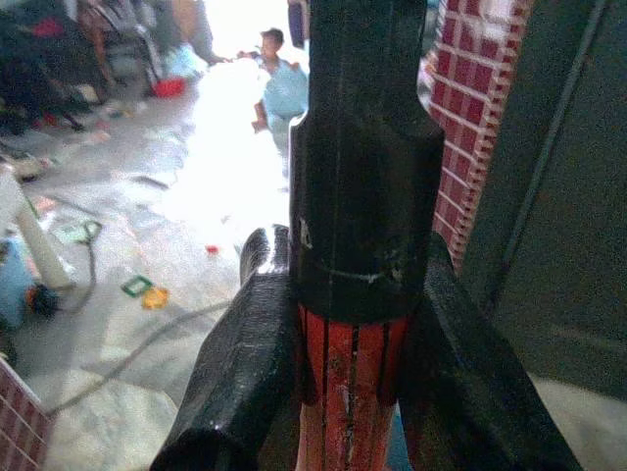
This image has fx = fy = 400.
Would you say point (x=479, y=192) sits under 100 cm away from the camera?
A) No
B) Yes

B)

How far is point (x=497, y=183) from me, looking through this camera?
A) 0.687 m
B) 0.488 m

A)

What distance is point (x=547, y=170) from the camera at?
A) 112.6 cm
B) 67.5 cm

B)

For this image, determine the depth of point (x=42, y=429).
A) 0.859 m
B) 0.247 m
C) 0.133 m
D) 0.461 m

A)

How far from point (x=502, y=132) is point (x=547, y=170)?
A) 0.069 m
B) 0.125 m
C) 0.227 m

B)

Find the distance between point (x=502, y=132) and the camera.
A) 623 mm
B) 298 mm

A)

